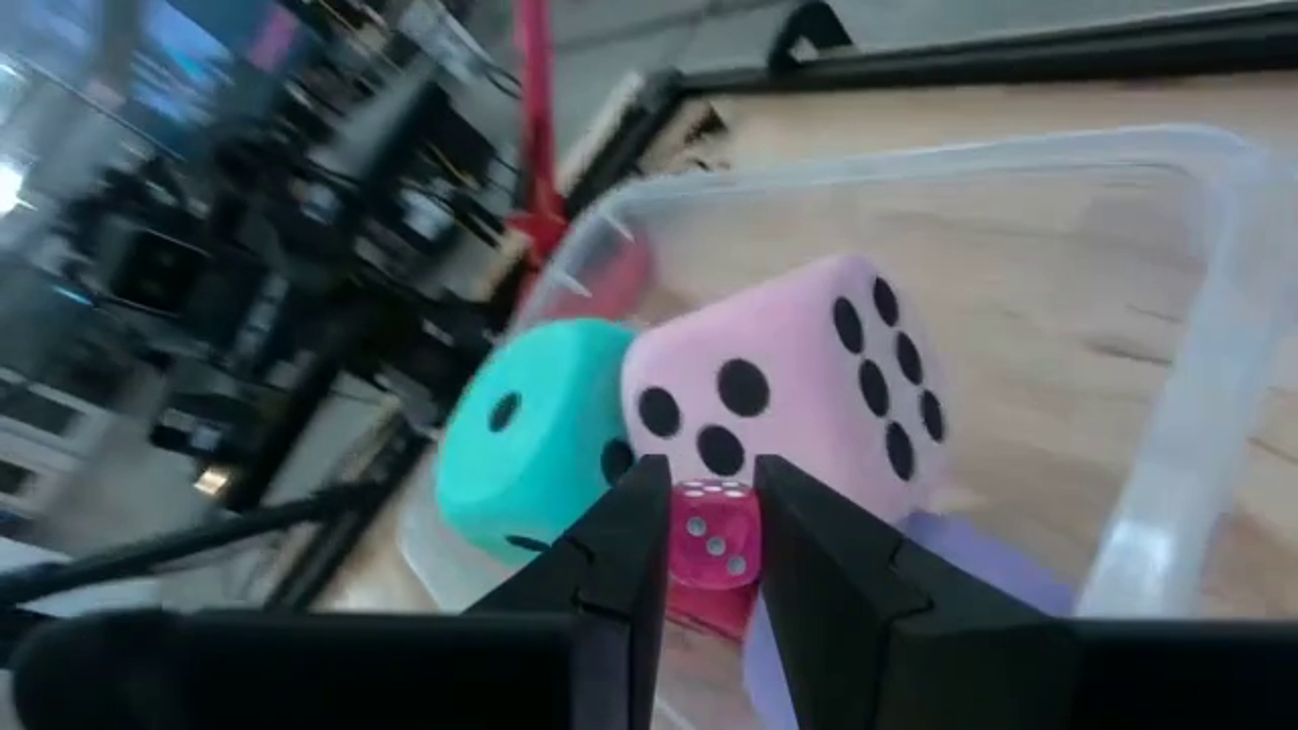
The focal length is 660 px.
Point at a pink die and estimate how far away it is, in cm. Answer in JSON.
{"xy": [791, 374], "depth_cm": 17.3}
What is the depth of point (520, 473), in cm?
21.2
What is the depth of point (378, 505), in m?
0.634
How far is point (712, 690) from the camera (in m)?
0.312
